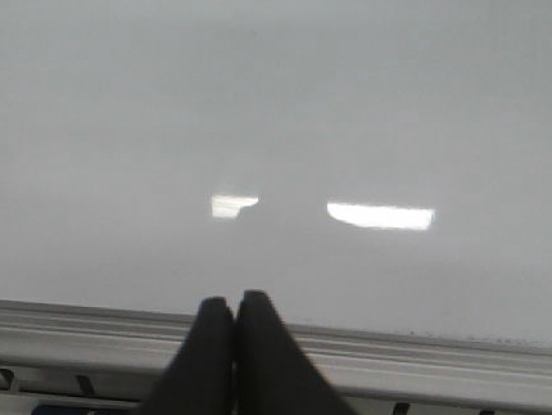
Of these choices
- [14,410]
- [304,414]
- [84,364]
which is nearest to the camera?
[304,414]

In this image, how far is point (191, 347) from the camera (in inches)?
3.64

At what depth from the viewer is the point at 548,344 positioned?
20.2 centimetres

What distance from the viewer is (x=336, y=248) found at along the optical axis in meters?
0.213

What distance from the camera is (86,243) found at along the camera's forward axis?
21.3cm

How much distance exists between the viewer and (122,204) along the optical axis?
0.212 meters

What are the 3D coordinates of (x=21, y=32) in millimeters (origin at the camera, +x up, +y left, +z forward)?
(60, 87, 208)

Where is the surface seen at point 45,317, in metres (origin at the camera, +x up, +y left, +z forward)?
(-0.036, 0.075, 0.204)

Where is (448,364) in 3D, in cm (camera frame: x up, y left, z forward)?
(-4.7, -5.2, 19.7)

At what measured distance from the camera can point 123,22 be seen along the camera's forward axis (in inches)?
8.18

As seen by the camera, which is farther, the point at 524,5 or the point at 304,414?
the point at 524,5

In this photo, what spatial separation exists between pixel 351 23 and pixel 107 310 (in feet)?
0.406

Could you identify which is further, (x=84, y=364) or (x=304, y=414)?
(x=84, y=364)

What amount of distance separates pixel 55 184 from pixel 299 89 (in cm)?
8.9

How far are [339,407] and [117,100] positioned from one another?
157 millimetres

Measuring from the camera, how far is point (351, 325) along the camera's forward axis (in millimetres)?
208

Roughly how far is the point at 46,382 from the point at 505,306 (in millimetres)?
252

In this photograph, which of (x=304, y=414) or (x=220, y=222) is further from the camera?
(x=220, y=222)

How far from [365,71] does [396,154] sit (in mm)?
30

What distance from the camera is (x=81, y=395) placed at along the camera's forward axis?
350mm

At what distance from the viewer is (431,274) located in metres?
0.213

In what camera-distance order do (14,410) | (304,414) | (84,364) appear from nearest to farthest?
(304,414) < (84,364) < (14,410)

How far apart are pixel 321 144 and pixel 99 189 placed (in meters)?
0.077
